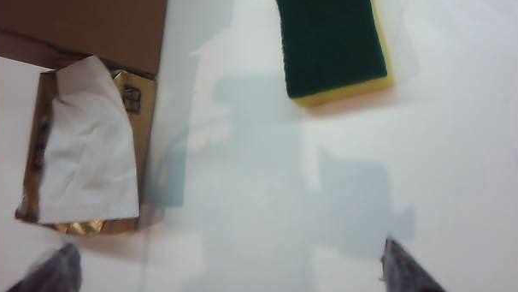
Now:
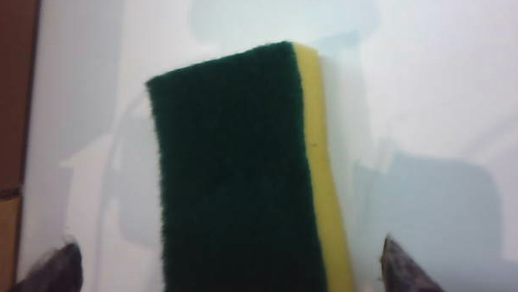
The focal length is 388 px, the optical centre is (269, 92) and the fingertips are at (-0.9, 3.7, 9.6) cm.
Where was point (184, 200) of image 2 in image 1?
[296, 33]
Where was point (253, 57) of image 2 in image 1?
out of view
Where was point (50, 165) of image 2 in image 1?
[180, 58]
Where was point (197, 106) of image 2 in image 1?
out of view
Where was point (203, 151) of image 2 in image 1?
[307, 4]
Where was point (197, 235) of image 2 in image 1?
[306, 49]
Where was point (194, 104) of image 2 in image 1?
out of view
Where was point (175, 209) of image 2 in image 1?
[291, 38]
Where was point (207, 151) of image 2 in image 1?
[309, 4]
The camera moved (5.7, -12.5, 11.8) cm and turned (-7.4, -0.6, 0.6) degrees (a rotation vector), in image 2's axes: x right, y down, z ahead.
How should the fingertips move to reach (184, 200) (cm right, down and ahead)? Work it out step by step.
Same point in image 1: (296, 33)
Lens distortion: small
Corrected for the turn = (296, 33) rotated by (7.4, 0.6, -0.6) degrees = (300, -20)
Shift in y = -20 - 200 = -220 px
Pixels from centre = -20 - 92 = -112 px
Depth = (focal length * move down - pixels from centre * move ahead) / shift = (388 * (-12.5) - (-112) * 11.8) / (-220) = (-4850 - (-1321.6)) / (-220) = -3528.4 / (-220) = 16.0 cm
Right of the camera = (x - centre x) * depth / focal length = (184 - 269) * 16.0 / 388 = -3.5 cm
Down from the camera = (y - centre y) * depth / focal length = (200 - 92) * 16.0 / 388 = 4.5 cm
From the fingertips = (right, down, depth) - fingertips = (-3.5, 4.5, 16.0) - (-0.9, 3.7, 9.6) = (-2.6, 0.8, 6.4) cm
Between the fingers? no
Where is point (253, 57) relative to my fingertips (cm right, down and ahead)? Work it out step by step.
Same point in image 1: out of view, so can't triangulate
Depth by eye: about 14.8 cm
Right of the camera = (x - centre x) * depth / focal length = (253 - 269) * 14.8 / 388 = -0.6 cm
Down from the camera = (y - centre y) * depth / focal length = (57 - 92) * 14.8 / 388 = -1.3 cm
From the fingertips = (right, down, depth) - fingertips = (-0.6, -1.3, 14.8) - (-0.9, 3.7, 9.6) = (0.3, -5.0, 5.2) cm
Between the fingers? no
